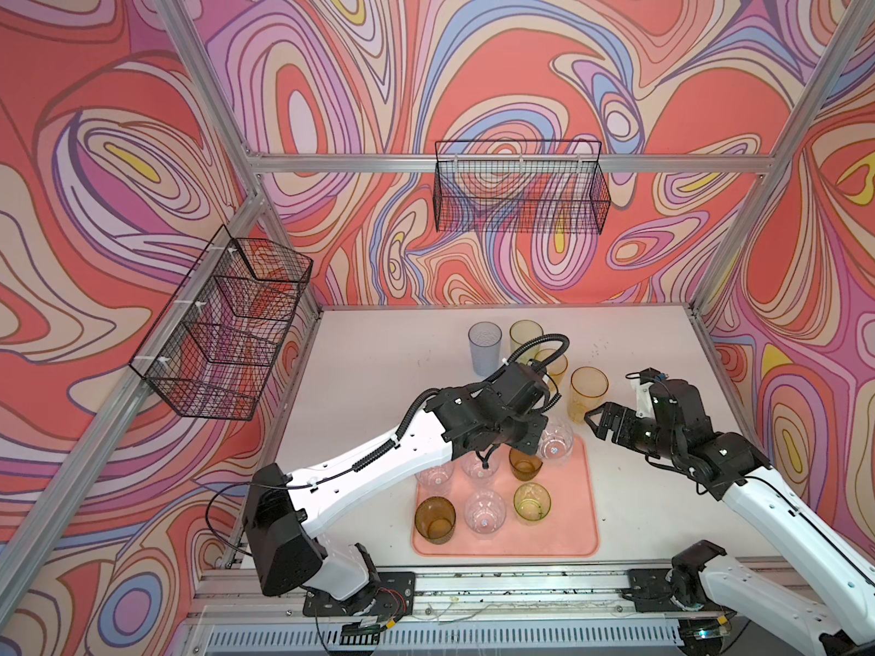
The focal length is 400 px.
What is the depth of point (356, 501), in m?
0.46
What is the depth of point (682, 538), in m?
0.82
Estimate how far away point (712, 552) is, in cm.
66.5
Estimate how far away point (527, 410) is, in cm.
57.3
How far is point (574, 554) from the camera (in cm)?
79.6
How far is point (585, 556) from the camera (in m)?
0.79
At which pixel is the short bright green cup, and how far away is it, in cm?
(532, 502), 85.0 cm
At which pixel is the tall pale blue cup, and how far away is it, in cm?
(484, 337), 104.4 cm
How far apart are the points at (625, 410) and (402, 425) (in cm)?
39.2
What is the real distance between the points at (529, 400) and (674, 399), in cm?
21.2
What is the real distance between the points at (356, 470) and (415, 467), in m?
0.07
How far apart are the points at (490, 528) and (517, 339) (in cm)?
42.3
